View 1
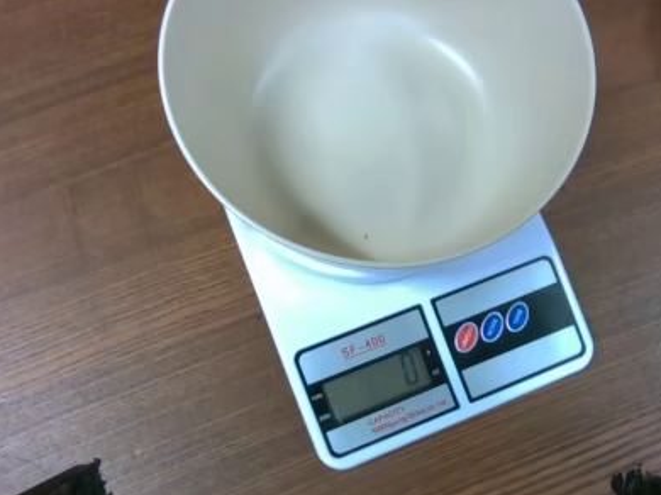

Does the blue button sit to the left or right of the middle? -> right
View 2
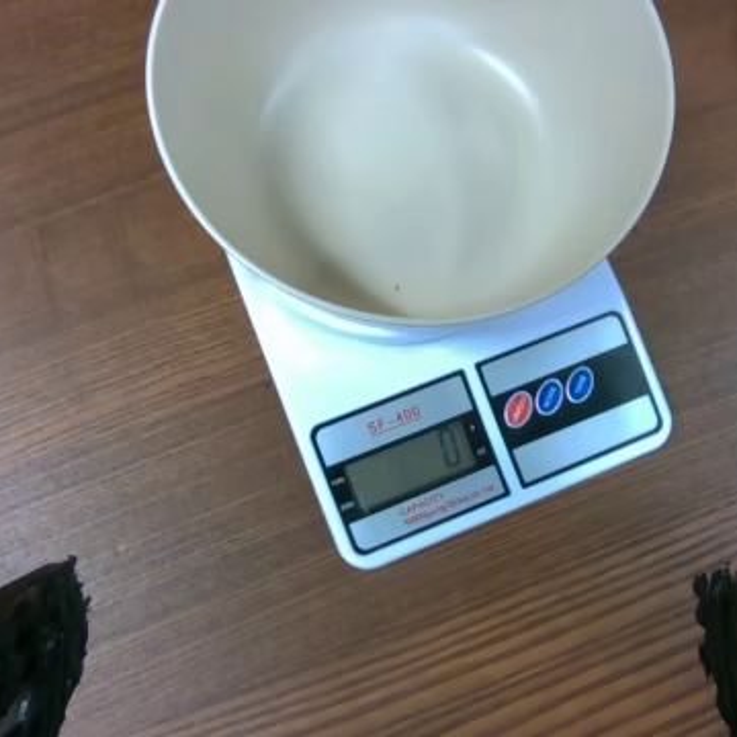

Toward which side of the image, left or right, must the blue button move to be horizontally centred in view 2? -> left
